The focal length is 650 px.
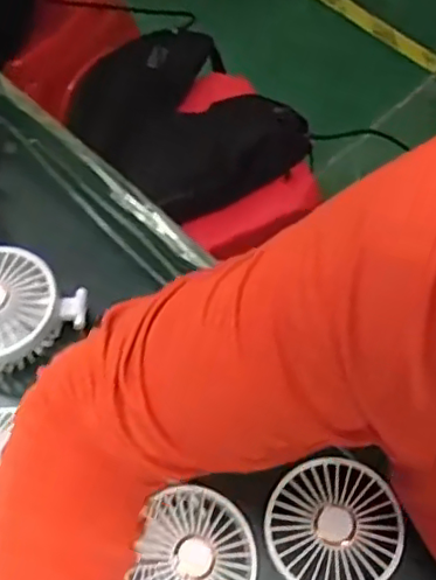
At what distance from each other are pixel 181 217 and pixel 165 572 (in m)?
0.543

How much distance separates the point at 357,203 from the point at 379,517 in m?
0.259

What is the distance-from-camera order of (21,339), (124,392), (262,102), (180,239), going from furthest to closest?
(262,102) > (180,239) > (21,339) > (124,392)

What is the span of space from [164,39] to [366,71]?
2.839 ft

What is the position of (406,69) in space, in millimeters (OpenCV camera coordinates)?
(449, -520, 1586)

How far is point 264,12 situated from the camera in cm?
158.2

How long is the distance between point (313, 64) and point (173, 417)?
1.520 m

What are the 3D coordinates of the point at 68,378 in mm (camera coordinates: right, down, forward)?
(-73, 44, 323)

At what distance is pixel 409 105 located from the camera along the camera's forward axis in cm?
140.1

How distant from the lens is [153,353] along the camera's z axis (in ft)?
0.908

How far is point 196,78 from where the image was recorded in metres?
0.882

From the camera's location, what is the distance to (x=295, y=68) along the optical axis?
1.678 meters

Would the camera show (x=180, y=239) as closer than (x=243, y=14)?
Yes

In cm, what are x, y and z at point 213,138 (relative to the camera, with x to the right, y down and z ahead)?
(-0.5, -20.2, 90.7)

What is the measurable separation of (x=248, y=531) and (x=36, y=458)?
0.518ft

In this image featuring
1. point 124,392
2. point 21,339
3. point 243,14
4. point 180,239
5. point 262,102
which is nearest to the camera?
point 124,392

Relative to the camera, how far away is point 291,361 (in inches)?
9.16

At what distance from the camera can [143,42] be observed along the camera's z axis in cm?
87.8

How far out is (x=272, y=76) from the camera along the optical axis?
171.6cm

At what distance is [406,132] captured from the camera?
4.669 ft

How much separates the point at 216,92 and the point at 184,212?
0.162m

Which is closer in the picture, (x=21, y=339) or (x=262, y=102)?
(x=21, y=339)
